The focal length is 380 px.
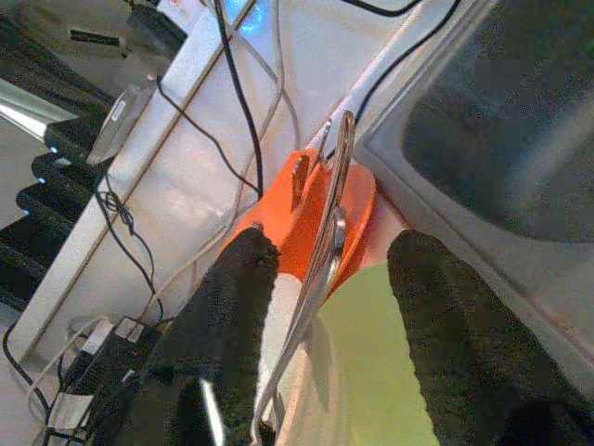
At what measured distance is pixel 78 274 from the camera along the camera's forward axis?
588mm

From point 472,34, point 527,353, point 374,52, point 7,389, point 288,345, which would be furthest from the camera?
point 7,389

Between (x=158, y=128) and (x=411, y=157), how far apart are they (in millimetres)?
322

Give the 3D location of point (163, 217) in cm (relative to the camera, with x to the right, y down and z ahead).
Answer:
(-20.1, -0.9, 55.2)

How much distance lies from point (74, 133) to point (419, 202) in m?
0.529

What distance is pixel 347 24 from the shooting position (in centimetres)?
45.8

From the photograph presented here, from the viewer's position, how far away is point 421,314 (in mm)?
78

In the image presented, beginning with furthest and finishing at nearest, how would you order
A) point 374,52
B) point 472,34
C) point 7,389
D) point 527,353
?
point 7,389
point 374,52
point 472,34
point 527,353

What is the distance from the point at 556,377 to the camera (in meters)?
0.059

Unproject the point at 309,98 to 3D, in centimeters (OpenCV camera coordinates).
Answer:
(1.2, -16.3, 49.2)

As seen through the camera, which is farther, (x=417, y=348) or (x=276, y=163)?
(x=276, y=163)

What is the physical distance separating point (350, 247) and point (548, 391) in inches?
8.83

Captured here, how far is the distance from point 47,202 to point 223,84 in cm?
35.5

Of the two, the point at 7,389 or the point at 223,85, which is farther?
the point at 7,389

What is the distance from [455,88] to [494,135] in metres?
0.067

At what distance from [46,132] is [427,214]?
0.549m

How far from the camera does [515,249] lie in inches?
6.46

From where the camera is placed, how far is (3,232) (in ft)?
1.996

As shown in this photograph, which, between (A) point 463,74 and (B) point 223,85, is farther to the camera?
(B) point 223,85

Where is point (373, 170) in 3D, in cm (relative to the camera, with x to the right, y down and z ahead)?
(7.1, -5.2, 36.8)

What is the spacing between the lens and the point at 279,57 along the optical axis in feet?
1.353

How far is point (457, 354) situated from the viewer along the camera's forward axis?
6.7 centimetres

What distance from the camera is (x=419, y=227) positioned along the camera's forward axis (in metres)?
0.242
